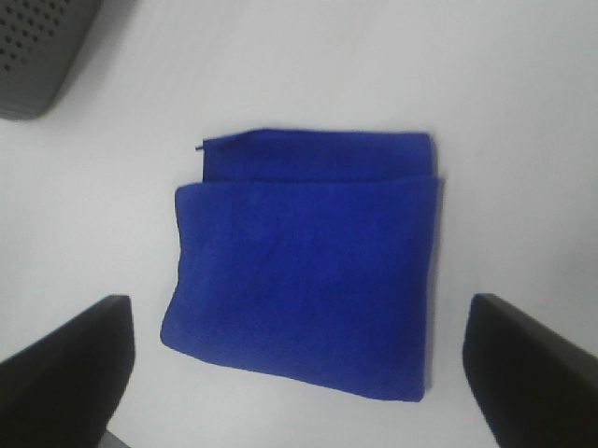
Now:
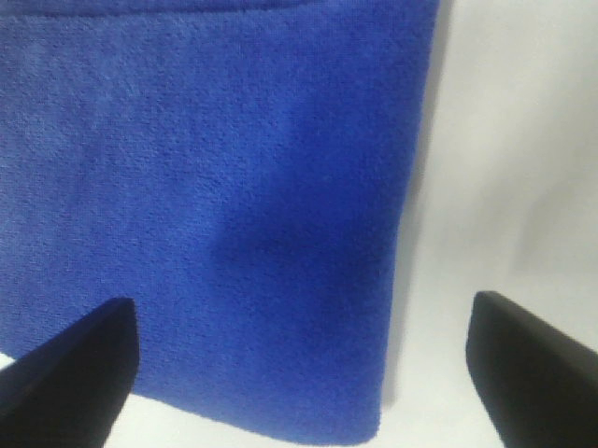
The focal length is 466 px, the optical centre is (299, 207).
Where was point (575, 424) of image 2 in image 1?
on the gripper
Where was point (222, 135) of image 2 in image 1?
[344, 231]
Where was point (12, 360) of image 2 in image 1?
[201, 362]
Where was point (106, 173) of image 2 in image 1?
[284, 249]
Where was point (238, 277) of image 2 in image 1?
[347, 301]
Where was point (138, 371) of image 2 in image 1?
[287, 356]
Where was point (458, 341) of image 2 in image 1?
[459, 344]
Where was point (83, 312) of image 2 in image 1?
[257, 324]
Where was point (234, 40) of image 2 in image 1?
[354, 192]
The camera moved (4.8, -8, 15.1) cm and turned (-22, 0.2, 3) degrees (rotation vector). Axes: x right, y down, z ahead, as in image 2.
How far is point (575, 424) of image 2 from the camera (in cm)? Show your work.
Same point in image 1: it moves with the camera, so can't triangulate
Depth by eye: about 8.0 cm
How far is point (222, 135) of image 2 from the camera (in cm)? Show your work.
Same point in image 1: (344, 231)
Lens distortion: small
Without the rotation = (344, 231) rotated by (22, -0.2, -3) degrees = (341, 44)
Parallax in x = 341 - 222 = 119 px
Pixels from centre = 341 - 299 = 42 px
Depth = (focal length * move right - pixels from centre * move ahead) / parallax = (466 * 4.8 - 42 * 15.1) / 119 = (2236.8 - 634.2) / 119 = 1602.6 / 119 = 13.5 cm
